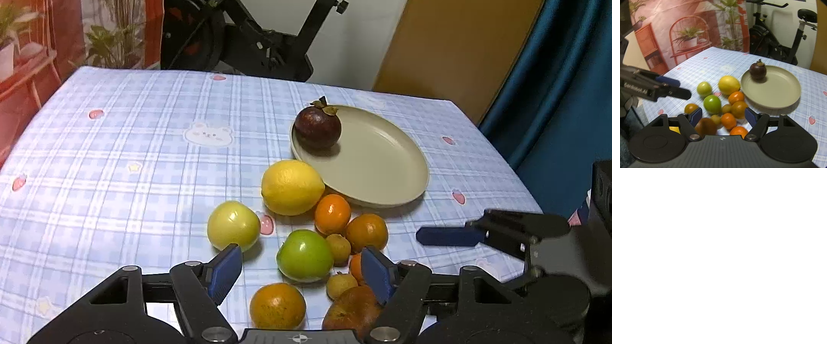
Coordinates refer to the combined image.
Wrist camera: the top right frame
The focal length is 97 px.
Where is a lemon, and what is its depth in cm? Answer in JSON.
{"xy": [728, 85], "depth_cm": 25.5}
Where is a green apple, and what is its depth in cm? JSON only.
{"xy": [712, 104], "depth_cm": 22.1}
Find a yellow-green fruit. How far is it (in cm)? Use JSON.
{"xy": [704, 88], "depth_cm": 26.9}
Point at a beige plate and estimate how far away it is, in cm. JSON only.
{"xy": [781, 87], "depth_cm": 25.8}
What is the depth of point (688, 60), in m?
0.538
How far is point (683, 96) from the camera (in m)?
0.145
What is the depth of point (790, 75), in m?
0.265
